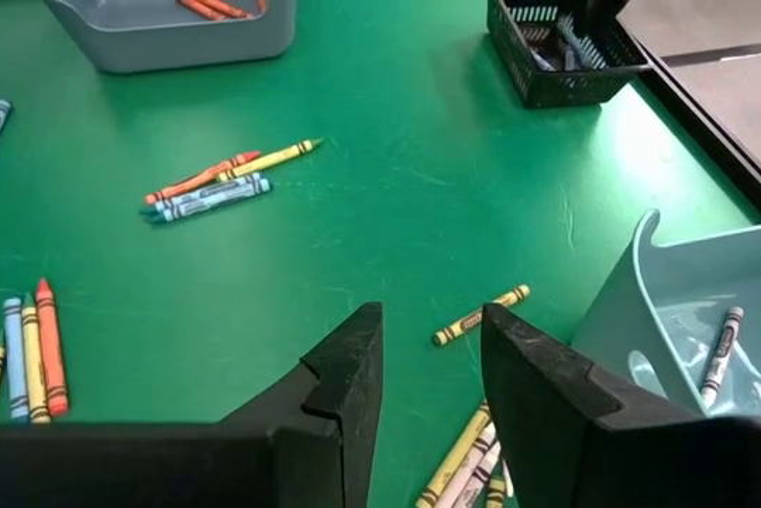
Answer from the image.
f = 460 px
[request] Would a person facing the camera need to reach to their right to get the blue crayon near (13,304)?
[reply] yes
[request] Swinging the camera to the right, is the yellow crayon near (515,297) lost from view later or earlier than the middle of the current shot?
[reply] later
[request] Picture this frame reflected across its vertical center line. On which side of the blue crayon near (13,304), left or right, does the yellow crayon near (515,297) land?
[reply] left
